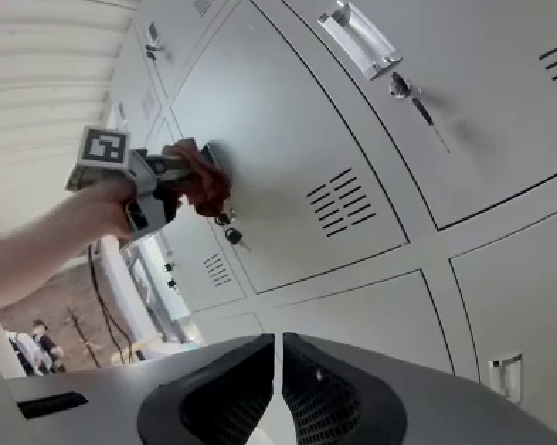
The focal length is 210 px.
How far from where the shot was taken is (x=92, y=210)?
20.3 centimetres

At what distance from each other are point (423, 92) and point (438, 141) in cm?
4.9

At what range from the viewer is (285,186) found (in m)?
0.282

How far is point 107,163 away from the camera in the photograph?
210 mm

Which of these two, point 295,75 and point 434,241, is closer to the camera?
point 434,241

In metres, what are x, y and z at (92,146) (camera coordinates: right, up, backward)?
(-0.224, 0.095, -0.204)

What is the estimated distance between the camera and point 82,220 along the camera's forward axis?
193 millimetres

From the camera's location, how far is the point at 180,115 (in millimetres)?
381

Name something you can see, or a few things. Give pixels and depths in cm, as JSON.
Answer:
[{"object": "door", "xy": [296, 111], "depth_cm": 24.8}, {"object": "cloth", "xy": [201, 170], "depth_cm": 32.9}]

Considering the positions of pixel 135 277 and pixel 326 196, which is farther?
pixel 135 277

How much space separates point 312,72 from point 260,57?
0.089 m

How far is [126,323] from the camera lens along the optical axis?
3474mm

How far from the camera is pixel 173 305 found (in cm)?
263.5

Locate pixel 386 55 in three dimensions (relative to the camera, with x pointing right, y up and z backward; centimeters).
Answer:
(11.0, 17.1, -17.6)

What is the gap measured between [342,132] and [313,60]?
9.6 cm

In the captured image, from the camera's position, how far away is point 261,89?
269mm

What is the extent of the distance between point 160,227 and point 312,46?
29.8 centimetres

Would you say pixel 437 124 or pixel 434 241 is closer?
pixel 437 124
